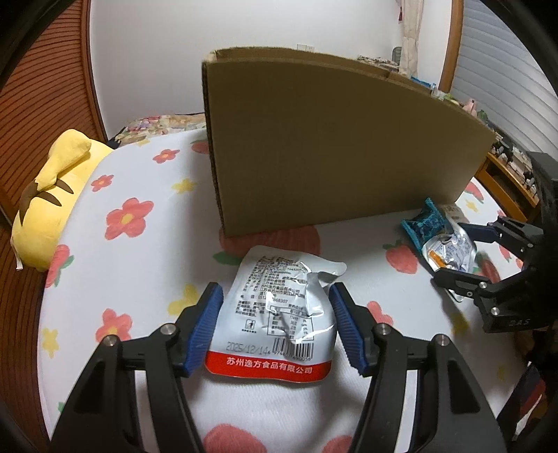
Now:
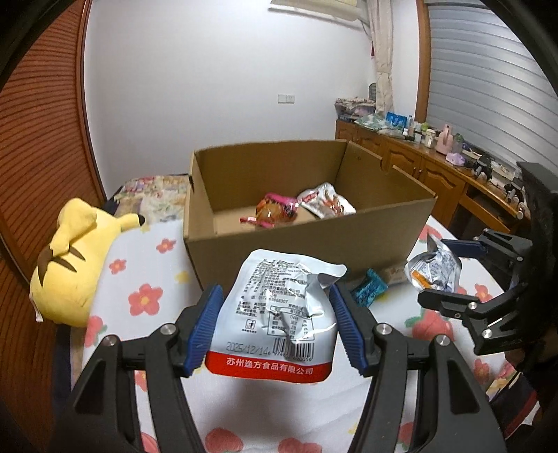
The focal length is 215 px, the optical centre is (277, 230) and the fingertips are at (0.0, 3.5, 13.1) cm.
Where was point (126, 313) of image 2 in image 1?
[100, 237]
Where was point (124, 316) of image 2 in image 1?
[97, 242]
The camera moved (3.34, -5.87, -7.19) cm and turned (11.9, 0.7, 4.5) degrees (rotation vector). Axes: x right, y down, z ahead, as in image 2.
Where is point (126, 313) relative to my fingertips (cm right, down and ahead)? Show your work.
In image 1: (100, 237)
Lens distortion: too large to triangulate
Estimated depth ≈ 21.1 cm
Right of the camera ≈ -19.7 cm
Down from the camera ≈ 10.7 cm
Offset = (right, down, depth) - fingertips = (-19.7, 10.7, 21.1) - (0.0, 3.5, 13.1) = (-19.7, 7.2, 8.0) cm
Is that point where the fingertips would close? no
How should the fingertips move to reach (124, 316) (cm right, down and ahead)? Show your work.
In image 1: (97, 242)
Lens distortion: too large to triangulate
Estimated depth ≈ 20.7 cm
Right of the camera ≈ -19.8 cm
Down from the camera ≈ 11.1 cm
Offset = (right, down, depth) - fingertips = (-19.8, 11.1, 20.7) - (0.0, 3.5, 13.1) = (-19.8, 7.6, 7.6) cm
Is that point where the fingertips would close? no
